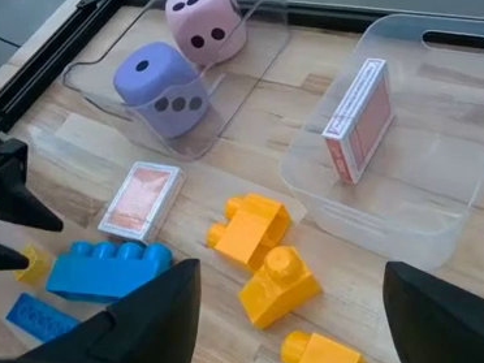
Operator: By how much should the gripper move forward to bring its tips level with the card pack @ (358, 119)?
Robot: 26.3 cm
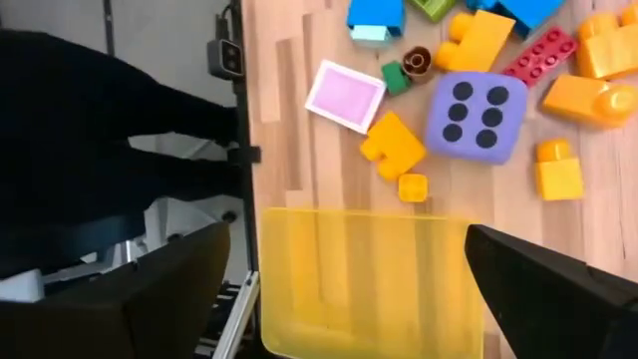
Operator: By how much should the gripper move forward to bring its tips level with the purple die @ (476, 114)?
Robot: 19.8 cm
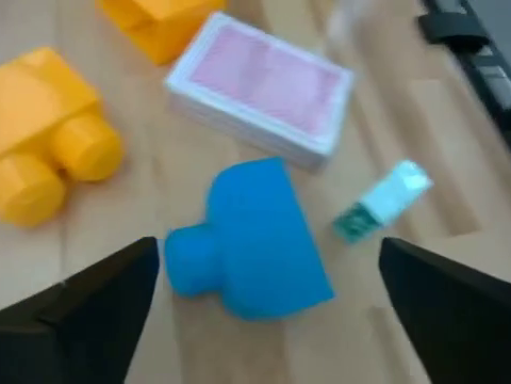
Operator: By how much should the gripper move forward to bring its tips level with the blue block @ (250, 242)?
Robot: 2.2 cm
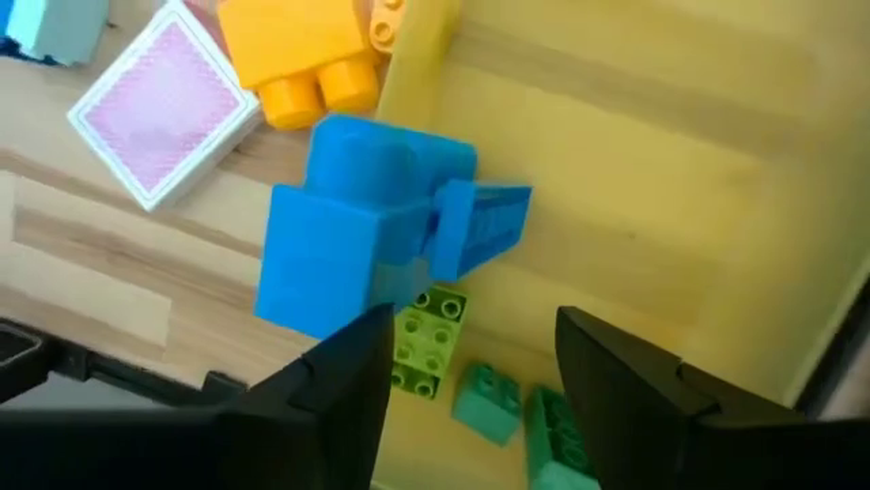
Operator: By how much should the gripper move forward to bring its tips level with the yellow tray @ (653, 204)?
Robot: 12.0 cm
